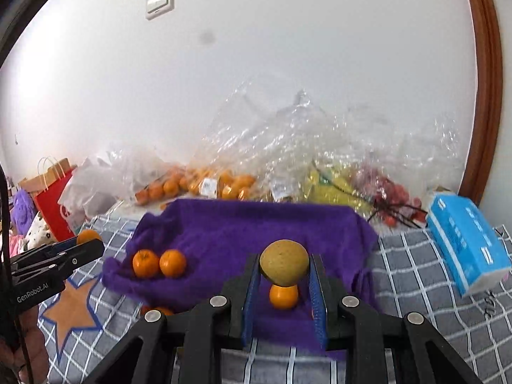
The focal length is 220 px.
Give me the depth of the blue tissue pack located at x=465, y=229. (Unit: centimeters) 21.8 cm
will need to grip the yellow-green fruit located at x=284, y=261, how wide is it
(Unit: centimeters) 2.5 cm
Can you tell me whether the small orange located at x=145, y=261 or the purple towel located at x=216, y=234 is closer to the camera? The small orange
How far is the yellow-green fruit located at x=284, y=261 from me, looking through this camera? (Unit: centimeters) 10.9 cm
